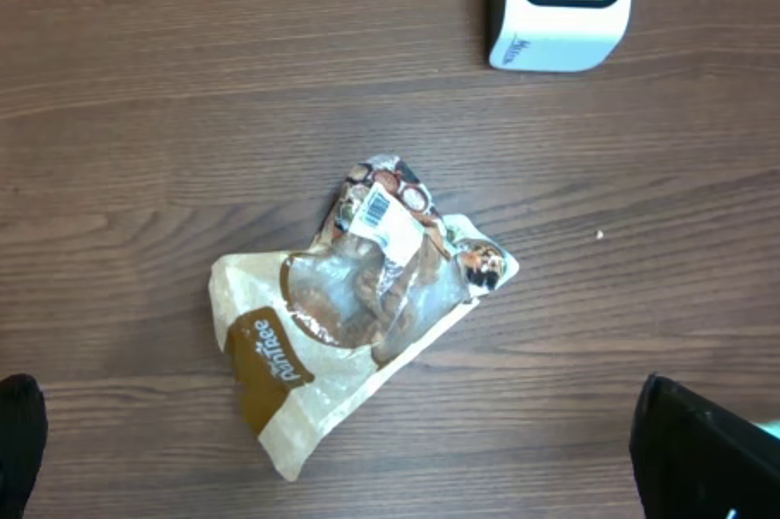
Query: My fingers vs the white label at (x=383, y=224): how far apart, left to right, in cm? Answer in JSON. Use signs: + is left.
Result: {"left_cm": -3.6}
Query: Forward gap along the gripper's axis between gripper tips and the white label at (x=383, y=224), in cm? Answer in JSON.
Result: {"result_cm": 26.5}
